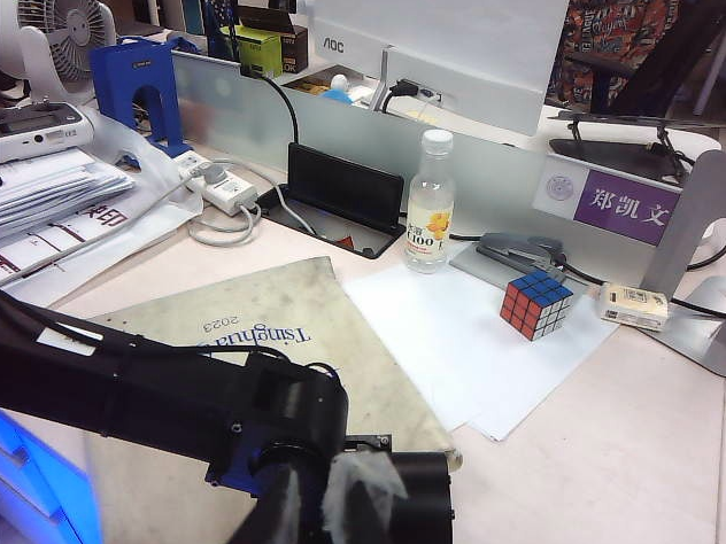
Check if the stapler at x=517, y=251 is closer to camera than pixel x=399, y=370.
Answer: nope
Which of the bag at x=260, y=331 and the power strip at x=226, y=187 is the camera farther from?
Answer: I think the power strip.
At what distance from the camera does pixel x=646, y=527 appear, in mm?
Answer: About 477 mm from the camera.
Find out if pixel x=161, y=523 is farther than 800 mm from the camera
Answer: nope
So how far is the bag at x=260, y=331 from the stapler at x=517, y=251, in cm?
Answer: About 39.8 cm.
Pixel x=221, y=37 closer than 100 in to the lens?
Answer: yep
